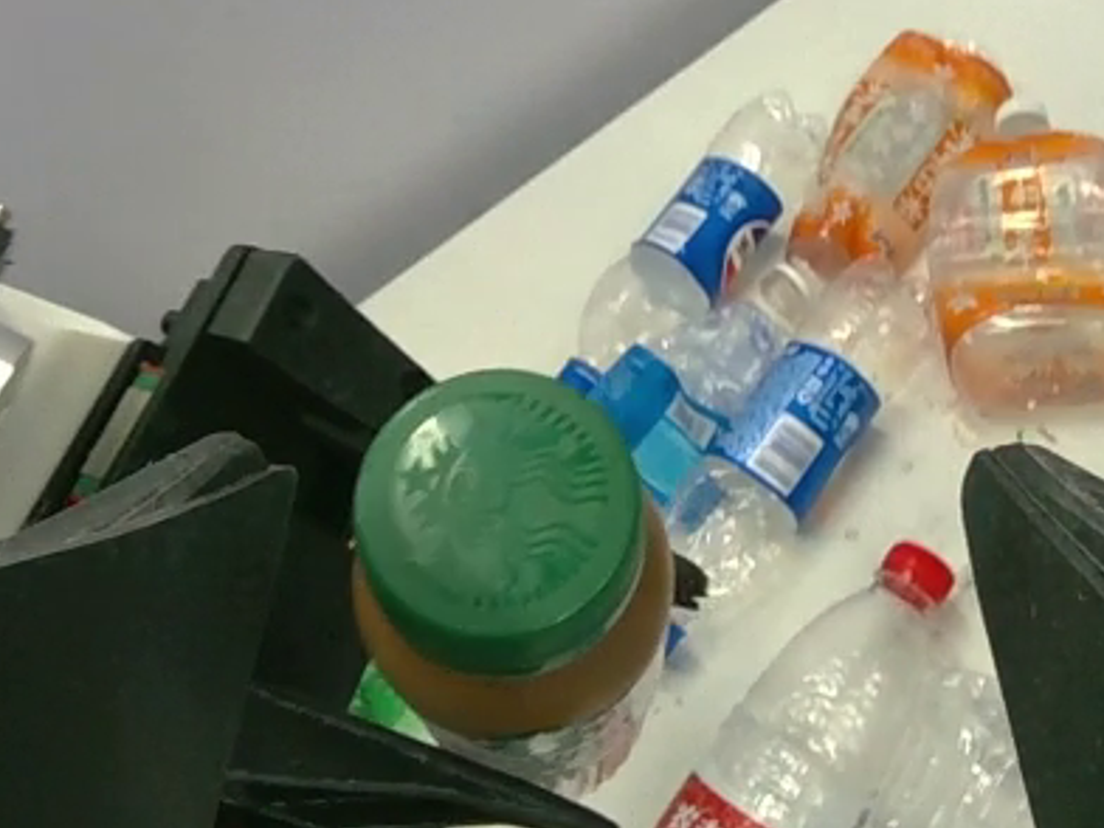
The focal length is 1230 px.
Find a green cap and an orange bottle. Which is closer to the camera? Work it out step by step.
Green cap: at (499, 499), depth ~ 16.2 cm
Orange bottle: at (1037, 237), depth ~ 60.9 cm
Comparison: 16.2 < 60.9
Answer: green cap
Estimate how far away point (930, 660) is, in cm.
54.5
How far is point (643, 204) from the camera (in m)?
0.799
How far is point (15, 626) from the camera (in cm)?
8.7
